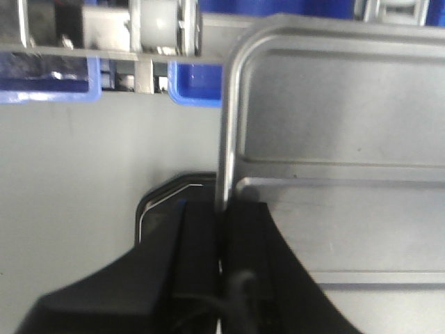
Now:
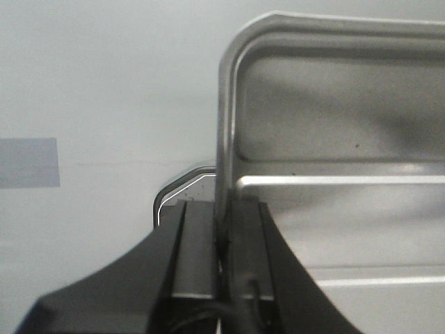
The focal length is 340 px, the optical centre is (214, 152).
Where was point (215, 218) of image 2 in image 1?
on the gripper
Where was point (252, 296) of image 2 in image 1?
moved
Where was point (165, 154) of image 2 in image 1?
[152, 160]
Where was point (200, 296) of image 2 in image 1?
moved
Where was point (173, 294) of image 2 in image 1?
on the gripper
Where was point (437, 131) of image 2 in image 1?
out of view
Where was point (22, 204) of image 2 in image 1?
out of view
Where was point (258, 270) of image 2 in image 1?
on the gripper
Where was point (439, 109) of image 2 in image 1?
out of view
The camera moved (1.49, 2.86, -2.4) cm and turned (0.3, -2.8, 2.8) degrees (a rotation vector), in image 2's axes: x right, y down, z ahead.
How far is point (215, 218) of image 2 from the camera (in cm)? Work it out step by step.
Same point in image 1: it moves with the camera, so can't triangulate
Depth ≈ 11.7 cm
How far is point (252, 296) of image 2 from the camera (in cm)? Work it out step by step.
Same point in image 1: it moved, so can't triangulate
Depth ≈ 7.8 cm
